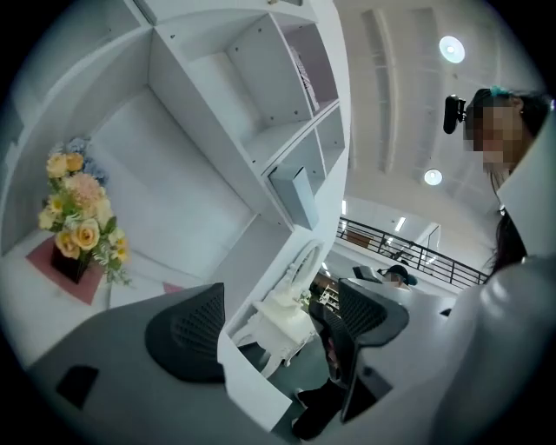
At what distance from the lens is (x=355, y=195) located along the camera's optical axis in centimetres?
529.1

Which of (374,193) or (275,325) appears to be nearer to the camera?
(275,325)

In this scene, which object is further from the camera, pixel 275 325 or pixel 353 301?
pixel 275 325

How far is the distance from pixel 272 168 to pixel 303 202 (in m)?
0.14

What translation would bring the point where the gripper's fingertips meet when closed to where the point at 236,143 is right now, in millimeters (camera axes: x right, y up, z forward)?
(-104, 226, 153)

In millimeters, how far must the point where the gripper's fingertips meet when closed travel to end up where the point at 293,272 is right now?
1215

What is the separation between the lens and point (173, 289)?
1.391 ft

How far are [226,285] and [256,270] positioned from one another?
0.17 metres

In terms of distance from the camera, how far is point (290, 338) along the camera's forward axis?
2.421ft

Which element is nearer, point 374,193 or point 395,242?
point 395,242

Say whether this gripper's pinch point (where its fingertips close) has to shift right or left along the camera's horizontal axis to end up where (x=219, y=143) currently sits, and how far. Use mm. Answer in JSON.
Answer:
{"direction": "left", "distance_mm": 163}

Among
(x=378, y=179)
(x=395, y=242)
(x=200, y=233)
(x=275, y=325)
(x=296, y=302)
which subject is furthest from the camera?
(x=378, y=179)

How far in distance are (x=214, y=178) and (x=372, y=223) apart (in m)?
6.72

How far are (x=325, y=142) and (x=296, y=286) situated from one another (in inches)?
61.48

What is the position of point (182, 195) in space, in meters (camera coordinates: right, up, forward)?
(-0.356, 0.093, 0.412)

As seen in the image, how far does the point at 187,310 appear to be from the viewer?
0.144ft

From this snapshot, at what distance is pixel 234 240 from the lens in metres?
0.66

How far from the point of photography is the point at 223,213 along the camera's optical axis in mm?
570

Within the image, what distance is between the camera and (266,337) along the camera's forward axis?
793 mm

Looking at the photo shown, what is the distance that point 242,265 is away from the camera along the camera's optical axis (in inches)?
22.44

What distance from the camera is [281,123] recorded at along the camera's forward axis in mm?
500

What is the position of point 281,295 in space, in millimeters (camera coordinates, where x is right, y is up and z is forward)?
(15, -719, 1168)

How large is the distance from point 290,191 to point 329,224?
1.61 meters

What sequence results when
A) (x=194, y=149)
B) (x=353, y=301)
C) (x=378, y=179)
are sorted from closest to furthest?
(x=353, y=301) → (x=194, y=149) → (x=378, y=179)

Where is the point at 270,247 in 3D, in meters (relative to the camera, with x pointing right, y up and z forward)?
(-0.039, -0.117, 0.569)

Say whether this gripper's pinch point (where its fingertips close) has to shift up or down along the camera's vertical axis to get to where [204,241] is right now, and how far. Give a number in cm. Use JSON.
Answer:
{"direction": "down", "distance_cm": 3.8}

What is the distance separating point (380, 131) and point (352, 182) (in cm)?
245.0
